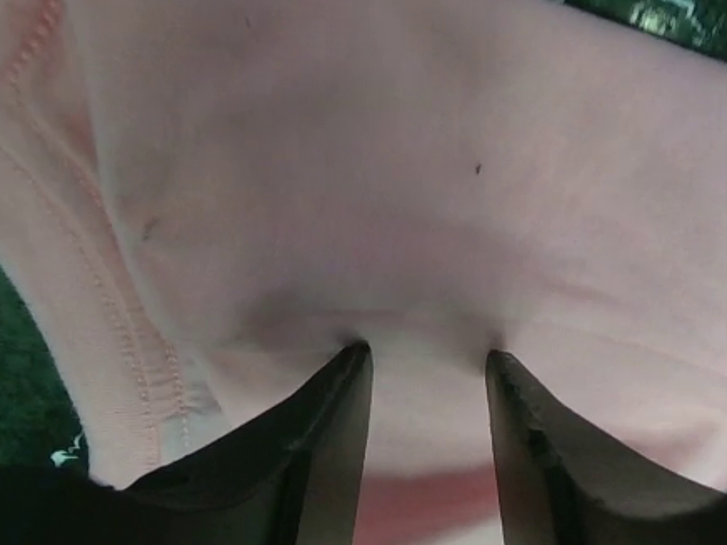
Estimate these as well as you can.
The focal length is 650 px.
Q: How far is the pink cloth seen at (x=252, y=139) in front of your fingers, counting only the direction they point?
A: Approx. 0.5 inches.
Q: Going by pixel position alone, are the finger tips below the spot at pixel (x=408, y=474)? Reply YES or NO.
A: NO.
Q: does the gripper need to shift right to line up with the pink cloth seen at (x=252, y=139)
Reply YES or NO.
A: NO
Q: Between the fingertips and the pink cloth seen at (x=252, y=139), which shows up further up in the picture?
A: The pink cloth seen at (x=252, y=139).
